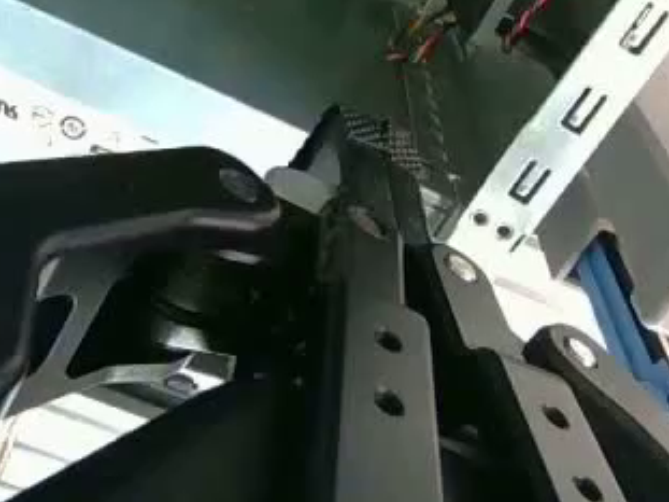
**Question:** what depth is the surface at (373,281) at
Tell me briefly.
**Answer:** Roughly 10.6 cm.

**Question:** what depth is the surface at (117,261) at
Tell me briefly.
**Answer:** Roughly 9.6 cm.

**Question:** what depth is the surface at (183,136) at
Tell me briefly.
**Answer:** Roughly 21.8 cm.

